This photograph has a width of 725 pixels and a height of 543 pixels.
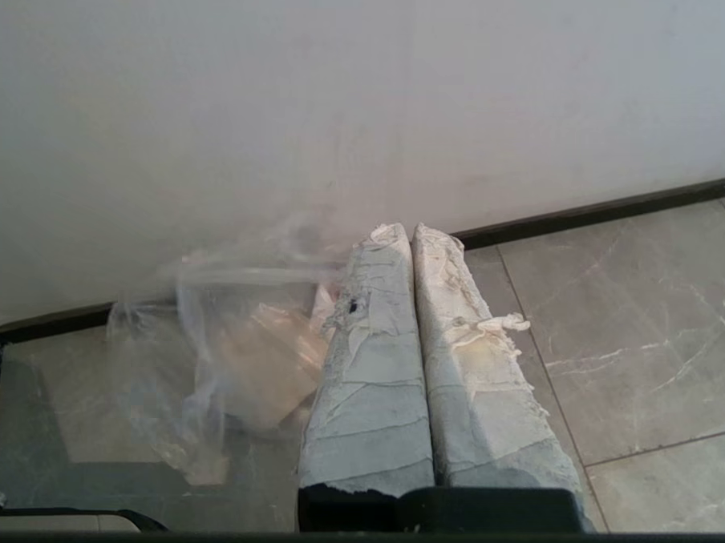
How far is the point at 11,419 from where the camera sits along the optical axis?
745 mm

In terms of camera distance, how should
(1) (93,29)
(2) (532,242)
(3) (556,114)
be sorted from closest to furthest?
1. (1) (93,29)
2. (3) (556,114)
3. (2) (532,242)

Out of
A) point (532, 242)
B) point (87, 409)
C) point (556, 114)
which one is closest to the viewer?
point (556, 114)

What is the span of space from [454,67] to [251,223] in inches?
12.78

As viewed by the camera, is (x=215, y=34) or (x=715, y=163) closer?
(x=215, y=34)

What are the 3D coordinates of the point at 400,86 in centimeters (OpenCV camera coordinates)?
(4.0, -19.6, 55.5)

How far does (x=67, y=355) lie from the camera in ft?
2.60

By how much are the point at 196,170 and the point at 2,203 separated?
0.696 feet

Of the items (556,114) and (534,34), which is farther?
(556,114)

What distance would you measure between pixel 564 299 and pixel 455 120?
358 millimetres

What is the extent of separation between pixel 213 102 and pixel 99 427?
0.50 metres

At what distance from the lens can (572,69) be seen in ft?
1.92

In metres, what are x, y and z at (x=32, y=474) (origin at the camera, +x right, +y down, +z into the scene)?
(-0.450, 0.278, 0.705)

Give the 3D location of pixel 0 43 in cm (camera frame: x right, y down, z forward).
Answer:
(-29.6, -18.6, 42.4)

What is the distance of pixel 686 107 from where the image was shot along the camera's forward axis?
68.5 centimetres

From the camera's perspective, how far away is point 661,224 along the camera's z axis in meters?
0.87

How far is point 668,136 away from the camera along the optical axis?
734 mm

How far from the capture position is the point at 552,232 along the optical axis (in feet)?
2.85

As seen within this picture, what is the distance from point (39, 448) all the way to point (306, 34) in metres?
0.66

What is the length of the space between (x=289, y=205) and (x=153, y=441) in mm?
377

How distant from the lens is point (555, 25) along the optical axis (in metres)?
0.53

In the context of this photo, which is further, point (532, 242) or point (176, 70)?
point (532, 242)

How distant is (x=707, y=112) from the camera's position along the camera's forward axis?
2.305 ft
